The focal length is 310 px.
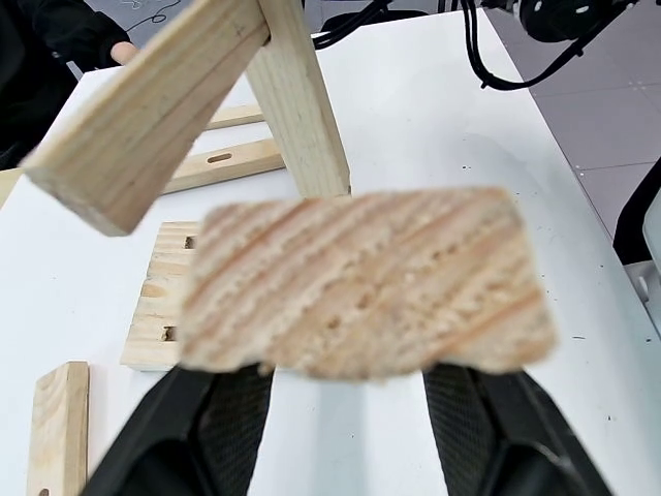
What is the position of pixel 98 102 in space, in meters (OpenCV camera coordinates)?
(-0.061, -0.043, 0.078)

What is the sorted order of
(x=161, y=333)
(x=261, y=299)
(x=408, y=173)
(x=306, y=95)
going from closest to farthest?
1. (x=261, y=299)
2. (x=306, y=95)
3. (x=161, y=333)
4. (x=408, y=173)

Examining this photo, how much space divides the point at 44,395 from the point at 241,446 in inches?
11.54

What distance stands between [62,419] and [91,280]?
0.465ft

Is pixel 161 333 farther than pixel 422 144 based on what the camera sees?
No

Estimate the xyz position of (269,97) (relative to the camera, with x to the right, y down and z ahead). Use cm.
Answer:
(-3.9, -9.5, 17.0)

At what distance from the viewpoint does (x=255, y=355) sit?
0.06 m

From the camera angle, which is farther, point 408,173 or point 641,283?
point 408,173

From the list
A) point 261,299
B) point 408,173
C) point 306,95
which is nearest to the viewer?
point 261,299

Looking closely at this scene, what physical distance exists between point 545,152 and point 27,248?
23.25 inches

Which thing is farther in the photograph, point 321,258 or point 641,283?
point 641,283

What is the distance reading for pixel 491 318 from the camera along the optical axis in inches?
2.40

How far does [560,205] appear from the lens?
0.31 meters

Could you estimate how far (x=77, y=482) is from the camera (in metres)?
0.22

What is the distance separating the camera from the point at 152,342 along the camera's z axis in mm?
255

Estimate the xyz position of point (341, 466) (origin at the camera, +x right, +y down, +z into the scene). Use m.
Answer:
(0.000, 0.138, 0.224)

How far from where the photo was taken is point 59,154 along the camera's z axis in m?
0.07

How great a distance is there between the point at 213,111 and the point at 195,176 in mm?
275

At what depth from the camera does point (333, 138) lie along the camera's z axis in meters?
0.19

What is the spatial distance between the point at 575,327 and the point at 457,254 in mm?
257

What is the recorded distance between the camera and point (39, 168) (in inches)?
2.90

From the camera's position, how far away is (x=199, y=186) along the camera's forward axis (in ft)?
1.20

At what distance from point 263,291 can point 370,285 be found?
0.02m
